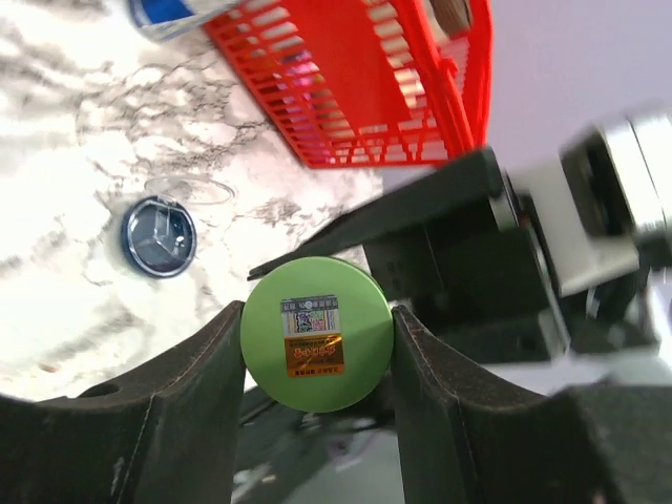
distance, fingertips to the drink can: 34.2 cm.
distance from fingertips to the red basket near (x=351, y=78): 34.4 cm.
